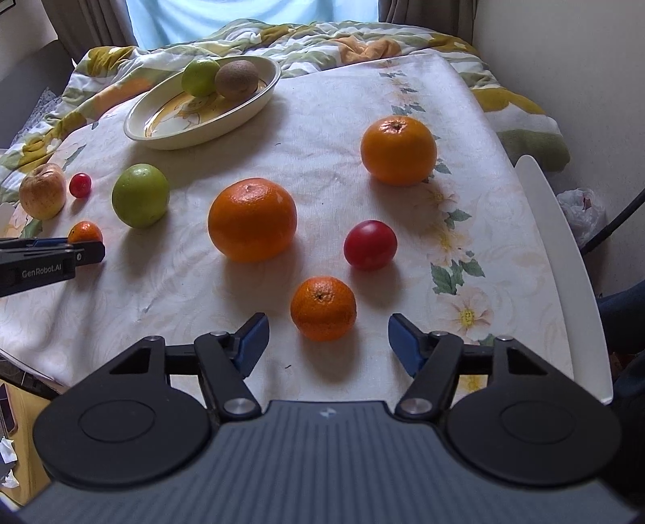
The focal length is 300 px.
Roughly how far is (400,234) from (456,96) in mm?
204

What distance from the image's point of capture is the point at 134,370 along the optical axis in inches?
2.81

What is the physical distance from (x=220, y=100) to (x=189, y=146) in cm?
9.4

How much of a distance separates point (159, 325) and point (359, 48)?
2.889ft

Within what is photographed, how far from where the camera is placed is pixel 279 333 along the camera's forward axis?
0.166m

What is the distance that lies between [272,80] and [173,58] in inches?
30.16

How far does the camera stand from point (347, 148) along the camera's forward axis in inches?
9.86

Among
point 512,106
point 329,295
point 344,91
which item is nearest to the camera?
point 329,295

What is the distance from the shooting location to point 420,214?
0.206 meters

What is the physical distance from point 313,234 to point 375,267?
51 mm

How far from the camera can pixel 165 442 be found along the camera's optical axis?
0.133 ft

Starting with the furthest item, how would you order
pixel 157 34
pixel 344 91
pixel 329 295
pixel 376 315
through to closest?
pixel 157 34, pixel 344 91, pixel 376 315, pixel 329 295

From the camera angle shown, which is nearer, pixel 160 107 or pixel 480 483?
pixel 480 483

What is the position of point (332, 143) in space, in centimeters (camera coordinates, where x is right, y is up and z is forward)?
(0.6, 9.2, 25.5)

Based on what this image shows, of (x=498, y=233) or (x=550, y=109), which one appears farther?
(x=550, y=109)

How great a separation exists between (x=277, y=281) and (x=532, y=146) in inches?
19.11

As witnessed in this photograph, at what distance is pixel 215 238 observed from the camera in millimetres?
177

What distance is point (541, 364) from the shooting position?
0.210ft

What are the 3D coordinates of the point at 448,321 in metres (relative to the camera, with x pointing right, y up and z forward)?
(0.071, -0.043, 0.160)

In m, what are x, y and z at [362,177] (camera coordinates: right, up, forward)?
(0.028, 0.054, 0.229)

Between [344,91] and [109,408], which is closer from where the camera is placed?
[109,408]

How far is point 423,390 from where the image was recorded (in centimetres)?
6.3

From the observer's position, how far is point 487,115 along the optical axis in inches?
17.31
